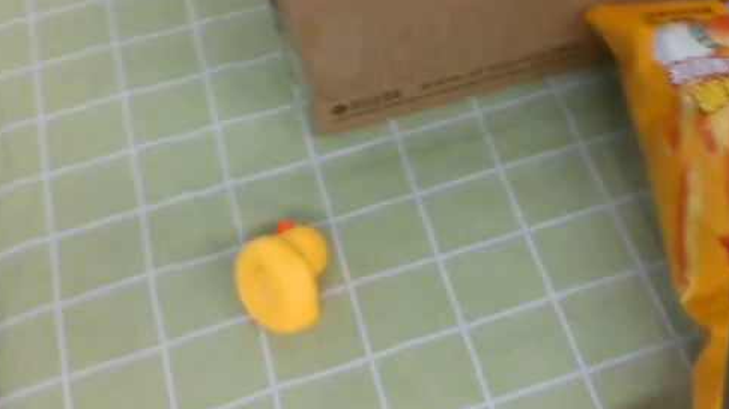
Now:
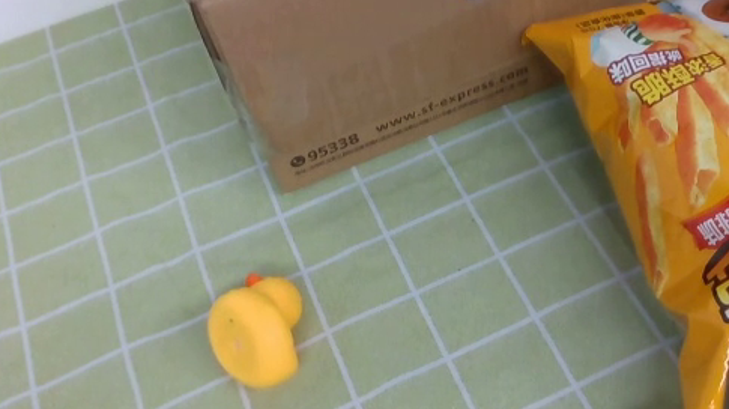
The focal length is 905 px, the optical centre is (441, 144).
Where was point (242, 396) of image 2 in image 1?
[262, 337]
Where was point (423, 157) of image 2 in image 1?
[462, 118]
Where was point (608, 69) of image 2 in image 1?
[667, 68]
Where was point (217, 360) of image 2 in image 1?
[240, 299]
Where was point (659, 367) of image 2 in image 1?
[670, 366]
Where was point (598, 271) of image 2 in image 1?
[622, 261]
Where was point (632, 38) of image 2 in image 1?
[696, 38]
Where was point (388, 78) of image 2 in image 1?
[441, 41]
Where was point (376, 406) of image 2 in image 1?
[389, 365]
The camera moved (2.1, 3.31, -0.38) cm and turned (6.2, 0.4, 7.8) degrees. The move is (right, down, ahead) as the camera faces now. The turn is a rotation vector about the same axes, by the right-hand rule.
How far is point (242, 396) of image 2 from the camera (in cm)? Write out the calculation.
In image 1: (262, 337)
Lens distortion: small
With the camera's turn undone = (262, 337) rotated by (-6.2, -0.4, -7.8) degrees = (285, 466)
Disparity in y = 466 - 396 = 70 px
Pixels from centre = 466 - 144 = 322 px
Depth = (focal length × move down - pixels from centre × move ahead) / disparity = (905 × 3.31 - 322 × (-0.38)) / 70 = (2995.55 - (-122.36)) / 70 = 3117.91 / 70 = 44.5 cm
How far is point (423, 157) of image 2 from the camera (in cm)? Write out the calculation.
In image 1: (462, 118)
Lens distortion: small
With the camera's turn undone = (462, 118) rotated by (-6.2, -0.4, -7.8) degrees = (459, 214)
Disparity in y = 214 - 157 = 57 px
Pixels from centre = 214 - 144 = 70 px
Depth = (focal length × move down - pixels from centre × move ahead) / disparity = (905 × 3.31 - 70 × (-0.38)) / 57 = (2995.55 - (-26.6)) / 57 = 3022.15 / 57 = 53.0 cm
